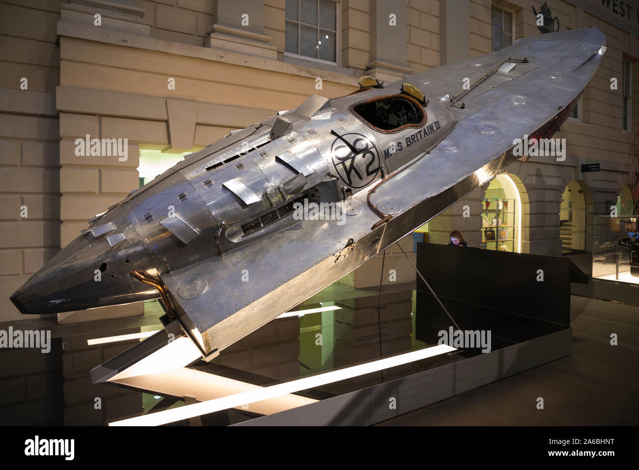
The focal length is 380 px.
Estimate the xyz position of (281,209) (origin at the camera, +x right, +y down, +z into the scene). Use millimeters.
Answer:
(-333, -224, 3365)

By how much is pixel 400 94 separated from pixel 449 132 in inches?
28.7

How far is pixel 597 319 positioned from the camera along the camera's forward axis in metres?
6.48

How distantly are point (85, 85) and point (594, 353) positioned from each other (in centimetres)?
848

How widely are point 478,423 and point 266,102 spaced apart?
6.66 meters

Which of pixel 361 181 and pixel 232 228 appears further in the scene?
pixel 361 181

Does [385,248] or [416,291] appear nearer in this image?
[385,248]

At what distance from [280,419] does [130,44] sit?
6.47 m

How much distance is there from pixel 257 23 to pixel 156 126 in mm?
3028

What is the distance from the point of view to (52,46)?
645cm

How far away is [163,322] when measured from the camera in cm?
325

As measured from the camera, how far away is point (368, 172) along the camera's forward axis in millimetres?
3748

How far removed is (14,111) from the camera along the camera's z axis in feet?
20.3

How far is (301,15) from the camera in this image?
8766mm

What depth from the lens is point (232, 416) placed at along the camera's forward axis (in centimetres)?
278

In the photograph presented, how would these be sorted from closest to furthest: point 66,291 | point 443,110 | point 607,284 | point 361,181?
point 66,291
point 361,181
point 443,110
point 607,284

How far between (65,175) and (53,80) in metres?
1.77

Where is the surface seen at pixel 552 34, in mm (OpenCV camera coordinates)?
(3873, -3326, 6312)

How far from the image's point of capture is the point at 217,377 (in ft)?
11.5

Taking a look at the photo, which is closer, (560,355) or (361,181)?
(361,181)

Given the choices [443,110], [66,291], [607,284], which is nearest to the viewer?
[66,291]

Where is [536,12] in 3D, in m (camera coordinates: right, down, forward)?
(7.25, -7.47, 12.73)

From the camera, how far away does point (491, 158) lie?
4066 millimetres
